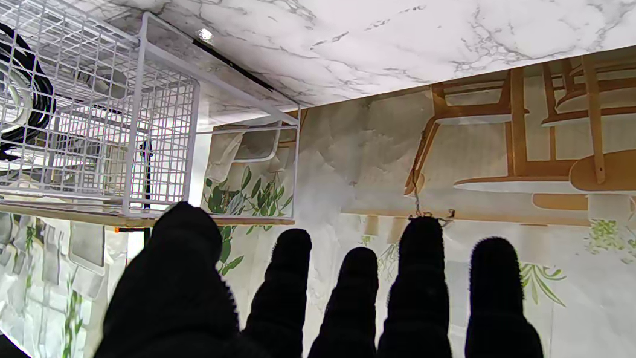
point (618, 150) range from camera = 42.0 cm.
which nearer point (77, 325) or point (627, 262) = Point (627, 262).
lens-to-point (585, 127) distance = 45.3 cm.
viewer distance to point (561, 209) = 43.6 cm.
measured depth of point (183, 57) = 36.0 cm.
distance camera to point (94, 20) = 27.2 cm.
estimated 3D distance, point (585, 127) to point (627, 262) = 19.1 cm.
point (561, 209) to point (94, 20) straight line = 56.2 cm.
